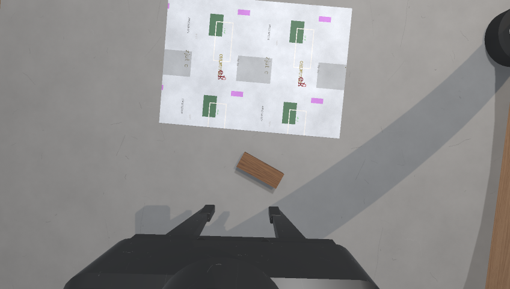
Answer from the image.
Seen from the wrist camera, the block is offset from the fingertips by 2.0 centimetres right.
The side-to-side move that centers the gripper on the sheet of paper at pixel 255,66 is 1.3 centimetres right.
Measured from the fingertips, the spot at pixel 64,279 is 38.1 centimetres away.
